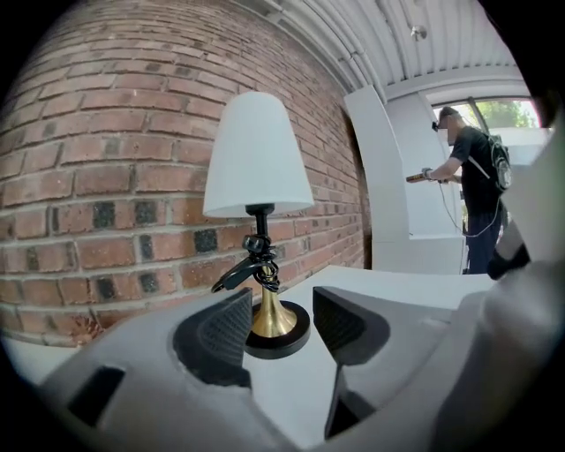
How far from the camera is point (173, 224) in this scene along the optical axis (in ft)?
0.631

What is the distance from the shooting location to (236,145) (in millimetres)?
134

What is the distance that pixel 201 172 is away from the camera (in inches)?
8.91

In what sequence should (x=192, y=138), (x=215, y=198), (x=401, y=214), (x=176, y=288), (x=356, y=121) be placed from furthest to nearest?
1. (x=356, y=121)
2. (x=401, y=214)
3. (x=192, y=138)
4. (x=176, y=288)
5. (x=215, y=198)

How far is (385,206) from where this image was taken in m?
0.744

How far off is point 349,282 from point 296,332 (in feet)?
0.818

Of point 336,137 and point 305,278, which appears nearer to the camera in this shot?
point 305,278

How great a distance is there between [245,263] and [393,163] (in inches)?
39.58

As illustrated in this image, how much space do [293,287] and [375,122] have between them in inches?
45.04

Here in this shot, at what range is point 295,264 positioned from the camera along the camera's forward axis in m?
0.390

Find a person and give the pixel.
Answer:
[465, 176]

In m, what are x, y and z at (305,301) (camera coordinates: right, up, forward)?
(0.051, -0.186, 0.295)

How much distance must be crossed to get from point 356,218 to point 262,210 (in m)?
0.785

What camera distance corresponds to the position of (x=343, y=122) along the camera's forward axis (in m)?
0.848

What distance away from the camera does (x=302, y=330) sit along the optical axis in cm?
17.5

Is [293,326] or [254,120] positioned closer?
[254,120]

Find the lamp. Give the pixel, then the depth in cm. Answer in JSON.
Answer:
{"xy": [259, 159], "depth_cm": 13.3}

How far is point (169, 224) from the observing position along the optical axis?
188 mm

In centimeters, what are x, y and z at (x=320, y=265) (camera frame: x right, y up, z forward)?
(13.6, -15.3, 48.2)
